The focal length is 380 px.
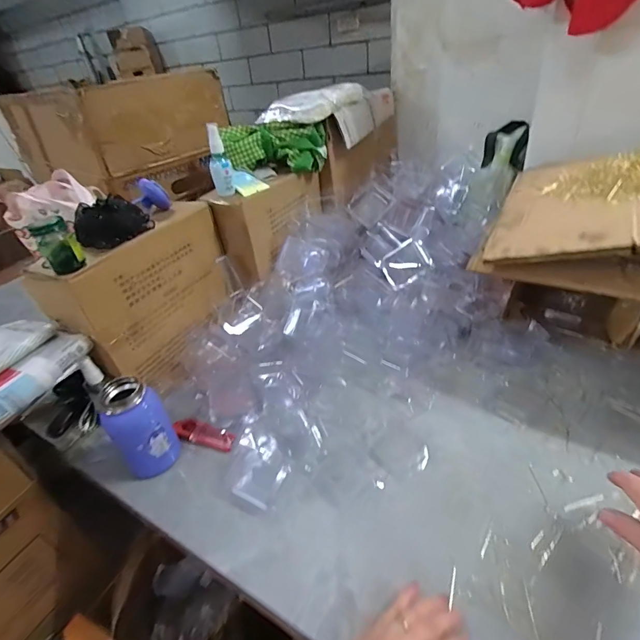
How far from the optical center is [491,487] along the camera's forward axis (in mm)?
489

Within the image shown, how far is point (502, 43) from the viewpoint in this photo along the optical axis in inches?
33.84

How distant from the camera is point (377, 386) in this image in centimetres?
63.9

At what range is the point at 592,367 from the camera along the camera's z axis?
64.0cm

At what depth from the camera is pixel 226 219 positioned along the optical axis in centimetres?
72.8

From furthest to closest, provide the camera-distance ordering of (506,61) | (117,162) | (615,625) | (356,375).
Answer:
(506,61) > (117,162) > (356,375) > (615,625)

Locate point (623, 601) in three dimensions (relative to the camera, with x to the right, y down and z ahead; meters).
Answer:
(0.302, 0.280, 0.382)

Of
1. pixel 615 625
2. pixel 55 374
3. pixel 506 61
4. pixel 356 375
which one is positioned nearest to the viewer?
pixel 615 625

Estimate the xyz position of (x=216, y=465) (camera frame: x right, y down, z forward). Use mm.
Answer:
(-150, 210, 558)

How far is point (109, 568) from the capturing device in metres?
0.768

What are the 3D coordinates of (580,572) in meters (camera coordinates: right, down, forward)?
(0.274, 0.264, 0.403)

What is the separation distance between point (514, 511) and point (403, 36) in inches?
41.68

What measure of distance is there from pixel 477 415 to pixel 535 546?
18.5 cm

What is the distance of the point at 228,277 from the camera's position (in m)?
0.757

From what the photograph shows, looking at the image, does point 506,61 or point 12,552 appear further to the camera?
point 506,61

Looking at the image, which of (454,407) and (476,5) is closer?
(454,407)

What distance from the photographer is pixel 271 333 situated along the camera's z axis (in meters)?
0.710

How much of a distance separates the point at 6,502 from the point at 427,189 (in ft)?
3.010

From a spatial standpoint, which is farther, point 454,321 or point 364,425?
point 454,321

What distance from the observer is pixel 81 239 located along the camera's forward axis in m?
0.611

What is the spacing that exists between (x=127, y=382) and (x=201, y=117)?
2.419ft

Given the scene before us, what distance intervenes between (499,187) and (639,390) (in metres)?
0.527

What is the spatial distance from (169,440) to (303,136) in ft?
2.029
